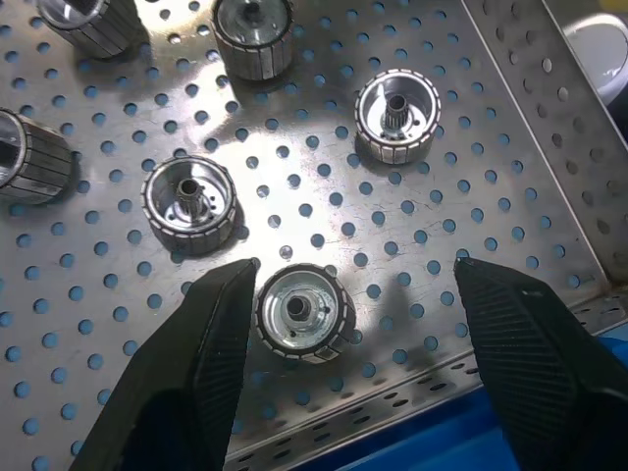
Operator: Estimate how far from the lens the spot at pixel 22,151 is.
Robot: Approximately 14.5 centimetres
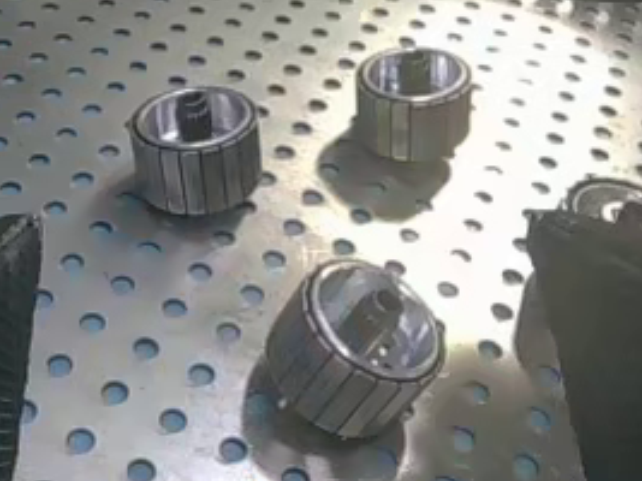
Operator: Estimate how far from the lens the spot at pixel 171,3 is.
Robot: Approximately 34.8 centimetres
